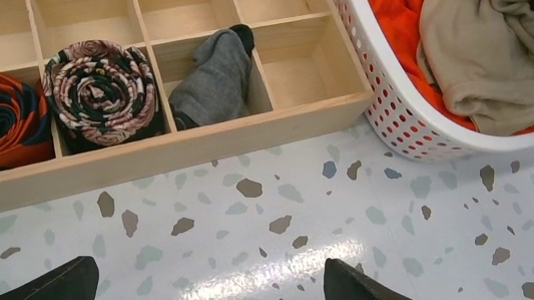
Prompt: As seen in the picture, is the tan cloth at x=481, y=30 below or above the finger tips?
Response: In the picture, the tan cloth at x=481, y=30 is above the finger tips.

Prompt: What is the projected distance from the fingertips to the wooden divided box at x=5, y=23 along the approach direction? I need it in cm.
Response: Estimated 23.5 cm.

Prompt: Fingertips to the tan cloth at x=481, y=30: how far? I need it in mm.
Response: The tan cloth at x=481, y=30 is 303 mm away.

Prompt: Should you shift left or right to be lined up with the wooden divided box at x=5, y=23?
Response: Confirmed: left.

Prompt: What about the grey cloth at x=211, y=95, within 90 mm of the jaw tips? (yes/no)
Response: No.

